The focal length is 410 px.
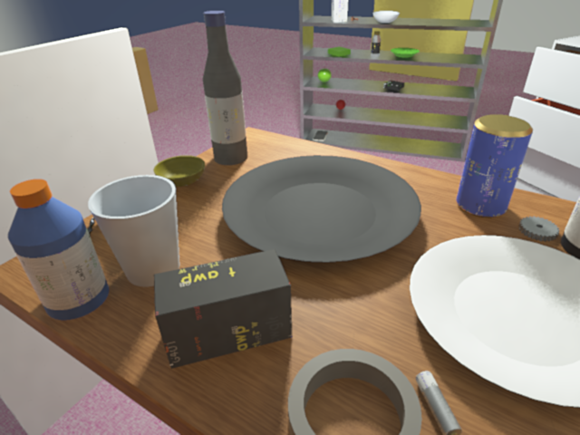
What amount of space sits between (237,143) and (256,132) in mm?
139

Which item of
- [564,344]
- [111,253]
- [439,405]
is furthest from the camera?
[111,253]

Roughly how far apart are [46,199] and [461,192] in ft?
1.607

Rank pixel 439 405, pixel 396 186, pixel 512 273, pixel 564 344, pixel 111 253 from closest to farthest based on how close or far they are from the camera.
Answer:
pixel 439 405 < pixel 564 344 < pixel 512 273 < pixel 111 253 < pixel 396 186

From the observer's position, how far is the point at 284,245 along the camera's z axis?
1.617 ft

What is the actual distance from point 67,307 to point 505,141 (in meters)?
0.515

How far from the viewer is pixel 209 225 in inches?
21.61

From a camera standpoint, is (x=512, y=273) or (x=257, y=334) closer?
(x=257, y=334)

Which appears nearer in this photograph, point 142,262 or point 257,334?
point 257,334

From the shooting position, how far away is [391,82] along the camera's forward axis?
7.049 feet

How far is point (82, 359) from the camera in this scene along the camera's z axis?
39.7cm

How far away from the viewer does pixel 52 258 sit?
374 mm

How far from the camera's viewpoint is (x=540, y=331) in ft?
1.262

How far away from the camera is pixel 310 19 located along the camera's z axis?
2098mm

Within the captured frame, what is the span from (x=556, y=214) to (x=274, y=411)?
0.462 m

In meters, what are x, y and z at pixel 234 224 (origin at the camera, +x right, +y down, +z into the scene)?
(-0.070, 0.009, 0.511)

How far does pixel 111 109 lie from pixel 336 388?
2.708 feet

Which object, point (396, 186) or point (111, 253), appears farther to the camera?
point (396, 186)

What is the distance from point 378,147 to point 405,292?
196.3cm

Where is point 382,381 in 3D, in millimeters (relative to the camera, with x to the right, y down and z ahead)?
(76, 135, 335)

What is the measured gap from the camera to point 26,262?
37.4 centimetres

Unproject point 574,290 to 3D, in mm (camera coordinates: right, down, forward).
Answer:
(294, 76, 422)

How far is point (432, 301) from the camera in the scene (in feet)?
1.338
